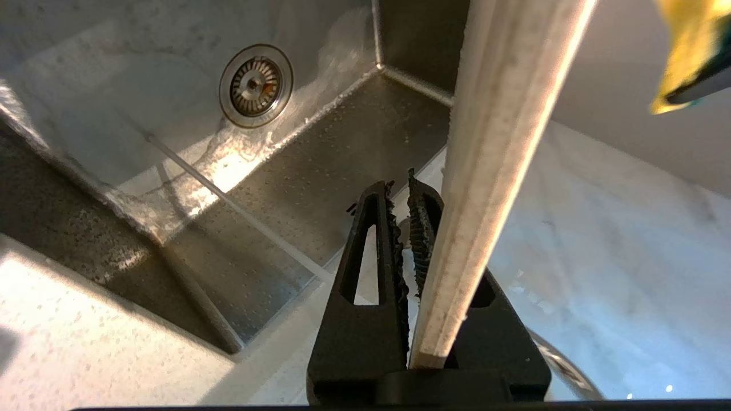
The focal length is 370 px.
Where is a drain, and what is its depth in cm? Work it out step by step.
Pixel: (254, 89)
Opposite edges: (255, 45), (255, 127)
Apparent span = 127 - 45 = 82 px
True span ~ 11.0 cm
Distance from the camera = focal length * true span / apparent span = 370 * 11.0 / 82 = 49.6 cm
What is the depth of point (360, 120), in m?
0.603
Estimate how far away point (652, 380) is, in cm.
45.6
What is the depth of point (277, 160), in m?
0.566
